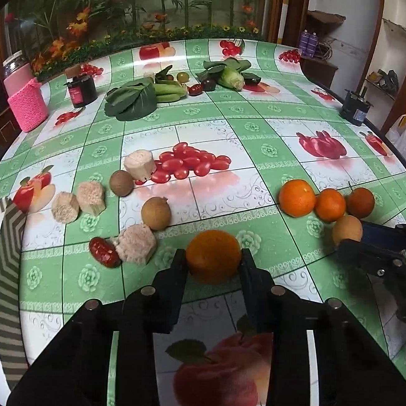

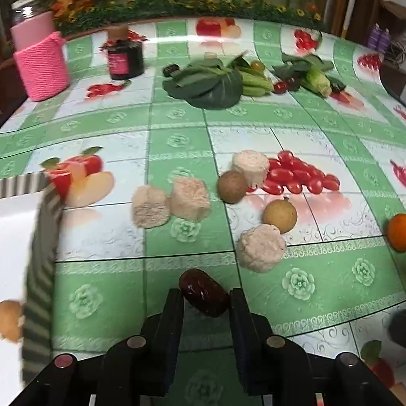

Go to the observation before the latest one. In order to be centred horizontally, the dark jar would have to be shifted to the right.
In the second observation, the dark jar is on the left.
